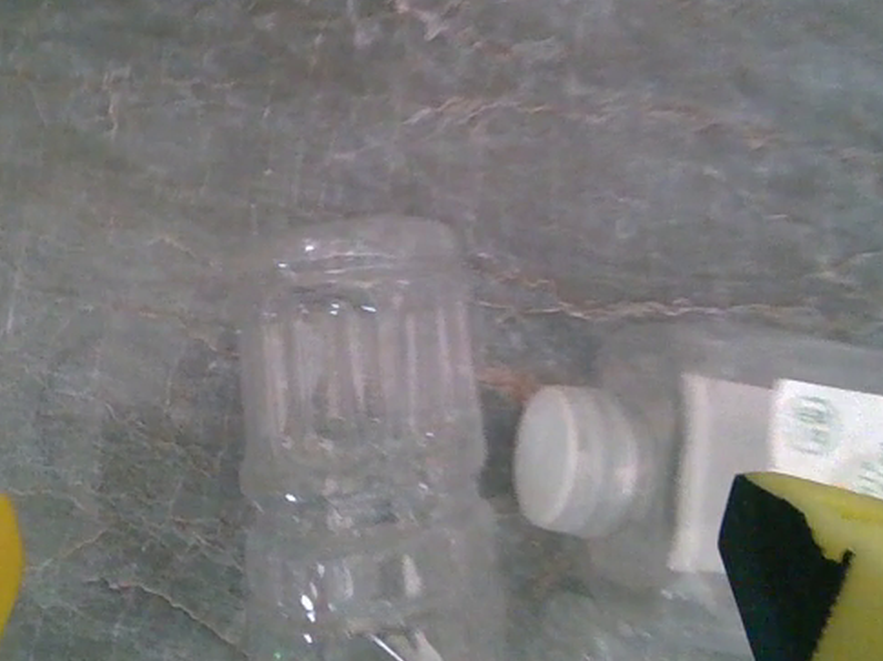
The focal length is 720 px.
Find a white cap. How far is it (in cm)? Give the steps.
Position in the image: (576, 454)
Edge pixels: (567, 533), (591, 391)
Span in pixels = sqrt((591 - 567)^2 + (533 - 391)^2) = 144 px
True span ≈ 3.8 cm
Depth = focal length * true span / span in pixels = 720 * 3.8 / 144 = 19.0 cm
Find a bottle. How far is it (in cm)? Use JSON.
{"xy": [374, 583], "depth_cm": 16.0}
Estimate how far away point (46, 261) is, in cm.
21.2
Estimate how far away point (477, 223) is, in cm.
23.7
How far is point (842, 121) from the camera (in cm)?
26.9
